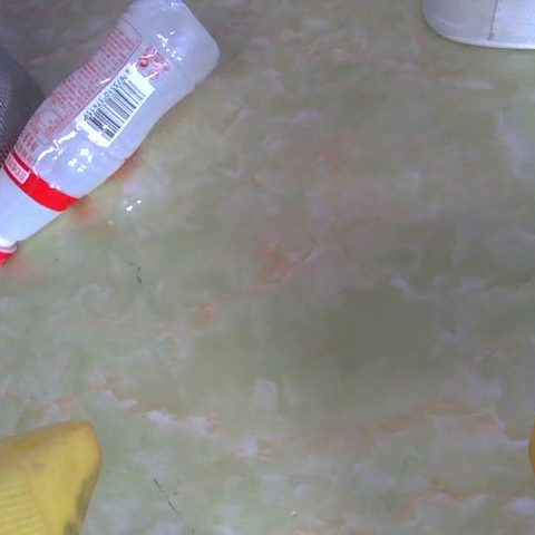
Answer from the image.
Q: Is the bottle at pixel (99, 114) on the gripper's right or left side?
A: My answer: left.
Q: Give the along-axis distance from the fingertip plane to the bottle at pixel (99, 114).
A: Approximately 19.4cm.
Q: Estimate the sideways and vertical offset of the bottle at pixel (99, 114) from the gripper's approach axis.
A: Move 12.1cm left and 4.9cm up.
